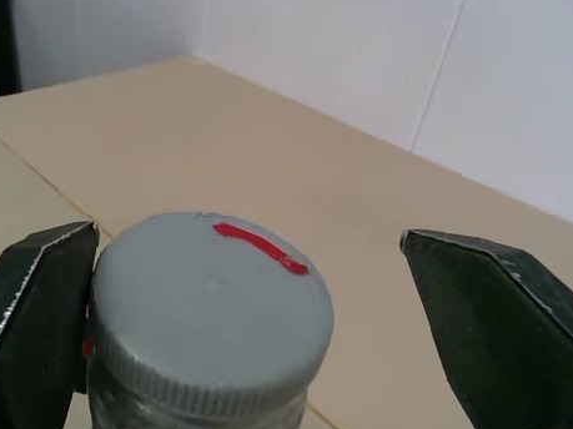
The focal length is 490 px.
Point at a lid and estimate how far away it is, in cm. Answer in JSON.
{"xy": [212, 313], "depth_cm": 7.8}
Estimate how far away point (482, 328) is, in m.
0.075
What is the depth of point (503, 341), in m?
0.070
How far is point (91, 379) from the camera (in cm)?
7.8
